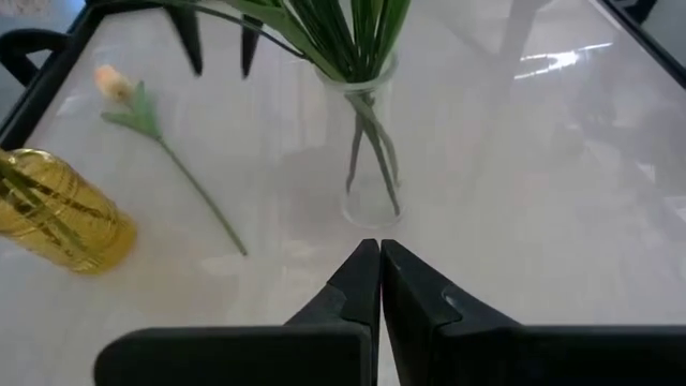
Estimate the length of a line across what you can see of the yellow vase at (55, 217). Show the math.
Physical size ≈ 7.2 cm
Endpoints: (35, 254), (79, 175)
Size in the image = sqrt((79 - 35)^2 + (254 - 175)^2) = 90 px
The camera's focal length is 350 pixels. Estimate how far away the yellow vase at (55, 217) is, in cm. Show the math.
Depth = focal length * physical size / size in the image = 350 * 7.2 / 90 = 28.0 cm
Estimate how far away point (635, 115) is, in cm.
34.7
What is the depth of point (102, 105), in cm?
44.7
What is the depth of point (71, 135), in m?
0.42
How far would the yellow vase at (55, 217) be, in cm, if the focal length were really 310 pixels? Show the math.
Depth = focal length * physical size / size in the image = 310 * 7.2 / 90 = 24.8 cm
